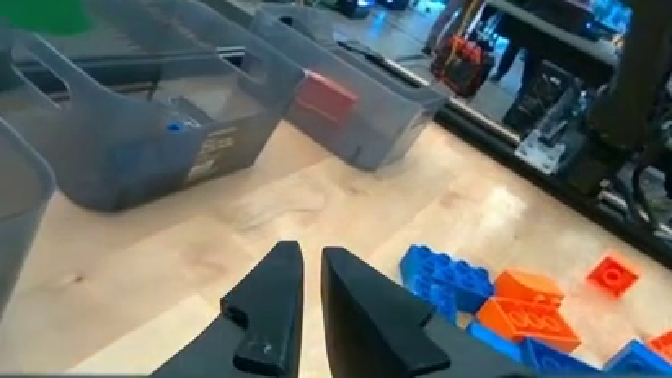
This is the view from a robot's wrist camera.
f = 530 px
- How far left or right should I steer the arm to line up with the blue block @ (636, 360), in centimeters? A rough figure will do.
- 25 centimeters to the right
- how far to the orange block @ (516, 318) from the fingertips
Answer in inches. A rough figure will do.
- 12 inches
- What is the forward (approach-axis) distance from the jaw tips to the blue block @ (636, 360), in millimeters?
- 205 millimeters
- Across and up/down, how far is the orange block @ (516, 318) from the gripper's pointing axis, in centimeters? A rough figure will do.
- 16 centimeters to the right and 15 centimeters down
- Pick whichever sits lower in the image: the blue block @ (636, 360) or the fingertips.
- the blue block @ (636, 360)
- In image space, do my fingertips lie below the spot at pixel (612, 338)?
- no
